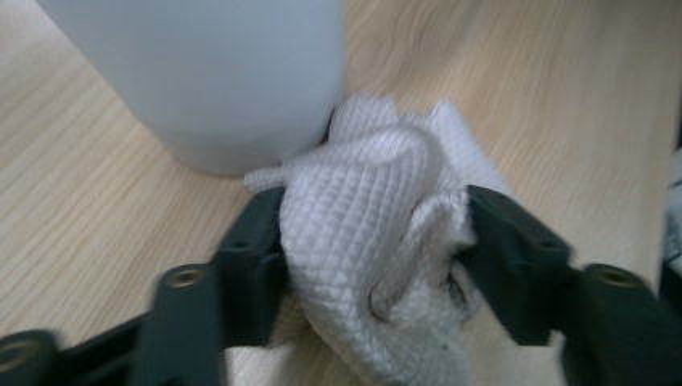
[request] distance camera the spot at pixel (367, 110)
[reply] It's about 12.1 centimeters away.
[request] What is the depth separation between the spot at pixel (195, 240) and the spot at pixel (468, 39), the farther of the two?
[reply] Depth difference is 4.4 centimeters.
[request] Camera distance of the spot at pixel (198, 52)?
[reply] 8.4 centimeters, roughly.
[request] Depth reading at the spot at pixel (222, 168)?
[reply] The depth is 13.2 centimeters.
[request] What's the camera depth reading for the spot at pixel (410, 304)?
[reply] 8.3 centimeters from the camera.
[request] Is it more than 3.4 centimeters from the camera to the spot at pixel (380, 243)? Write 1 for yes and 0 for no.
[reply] 1
